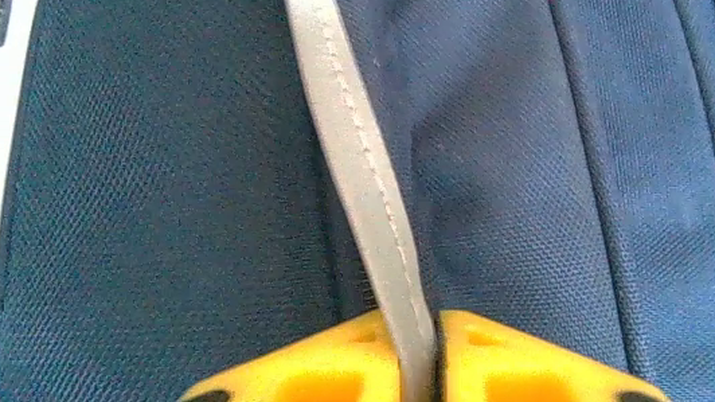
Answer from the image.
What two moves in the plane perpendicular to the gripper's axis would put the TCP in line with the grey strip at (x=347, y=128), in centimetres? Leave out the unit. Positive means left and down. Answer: [+1.2, -3.8]
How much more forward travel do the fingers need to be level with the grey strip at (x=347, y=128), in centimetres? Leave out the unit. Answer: 0.5
